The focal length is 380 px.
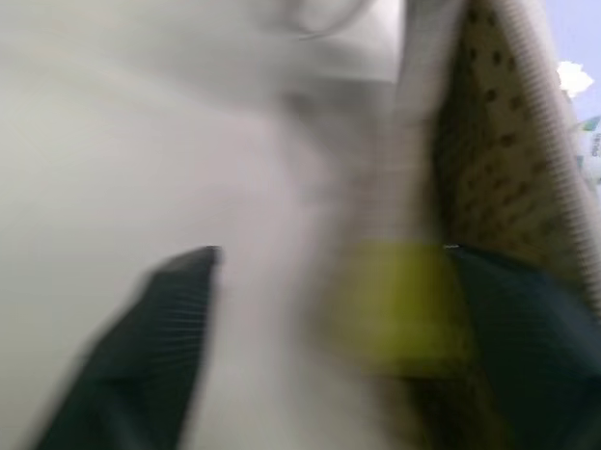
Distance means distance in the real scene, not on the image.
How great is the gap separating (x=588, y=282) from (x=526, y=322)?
0.084ft

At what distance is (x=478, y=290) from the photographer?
84 mm

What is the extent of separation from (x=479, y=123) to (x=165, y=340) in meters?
0.111

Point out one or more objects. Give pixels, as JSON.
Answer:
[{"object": "yellow highlighter", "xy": [400, 304]}]

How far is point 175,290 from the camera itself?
0.072 m

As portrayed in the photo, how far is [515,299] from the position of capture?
2.87 inches

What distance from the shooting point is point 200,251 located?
8.9 cm

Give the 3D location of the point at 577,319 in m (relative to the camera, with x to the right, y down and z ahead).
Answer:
(0.046, 0.016, 0.063)

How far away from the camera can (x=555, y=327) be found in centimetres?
6.4

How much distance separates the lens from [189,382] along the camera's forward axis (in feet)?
0.241

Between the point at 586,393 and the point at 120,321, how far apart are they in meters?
0.074

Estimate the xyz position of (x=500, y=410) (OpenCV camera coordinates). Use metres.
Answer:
(0.040, 0.037, 0.077)

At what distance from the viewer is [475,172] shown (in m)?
0.126

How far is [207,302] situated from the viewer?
85mm

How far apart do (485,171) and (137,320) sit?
4.30 inches
